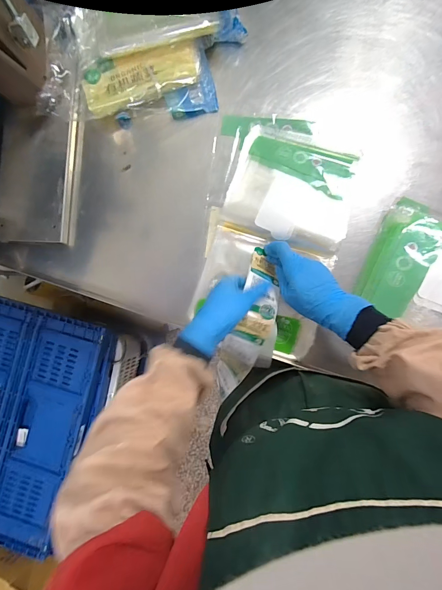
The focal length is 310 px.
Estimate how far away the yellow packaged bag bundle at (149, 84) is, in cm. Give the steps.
Opposite edges: (85, 97), (212, 75)
Real size ~ 24.0 cm
Apparent size = sqrt((212 - 85)**2 + (97 - 75)**2) = 129 px
Distance from the camera = focal length * real size / apparent size = 310 * 24.0 / 129 = 57.7 cm
